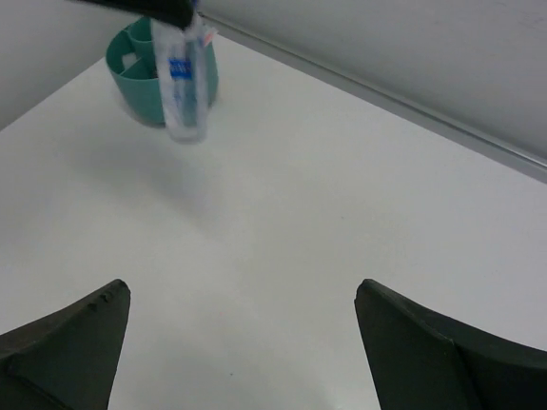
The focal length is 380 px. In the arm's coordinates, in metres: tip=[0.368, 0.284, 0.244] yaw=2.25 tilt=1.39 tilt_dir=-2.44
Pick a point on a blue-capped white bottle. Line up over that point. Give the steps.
Blue-capped white bottle: at (178, 48)
Where the gripper would land: (277, 389)
Error right in the picture: about -0.039 m
Error up in the picture: about 0.157 m
Picture right, in the arm's axes = (cos(yaw), sin(yaw)) = (cos(2.25), sin(2.25)) = (-0.628, 0.778)
Picture up, in the arm's axes = (-sin(yaw), cos(yaw)) = (-0.778, -0.628)
Move = error right * picture right + error up * picture up = -0.039 * (-0.628, 0.778) + 0.157 * (-0.778, -0.628) = (-0.098, -0.129) m
Goal = tip + move = (0.368, 0.284) + (-0.098, -0.129) = (0.270, 0.155) m
Distance to move = sqrt((-0.098)^2 + (-0.129)^2) = 0.162 m
Lined up to begin with (within 0.02 m)? 0.162 >= 0.02, so no
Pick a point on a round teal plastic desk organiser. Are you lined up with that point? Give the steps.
Round teal plastic desk organiser: at (135, 80)
Where the gripper would land: (277, 389)
Error right in the picture: about -0.158 m
Error up in the picture: about 0.355 m
Picture right, in the arm's axes = (cos(yaw), sin(yaw)) = (cos(2.25), sin(2.25)) = (-0.628, 0.778)
Picture up, in the arm's axes = (-sin(yaw), cos(yaw)) = (-0.778, -0.628)
Move = error right * picture right + error up * picture up = -0.158 * (-0.628, 0.778) + 0.355 * (-0.778, -0.628) = (-0.177, -0.346) m
Goal = tip + move = (0.368, 0.284) + (-0.177, -0.346) = (0.191, -0.062) m
Distance to move = sqrt((-0.177)^2 + (-0.346)^2) = 0.389 m
Lined up (within 0.02 m)? 0.389 >= 0.02, so no
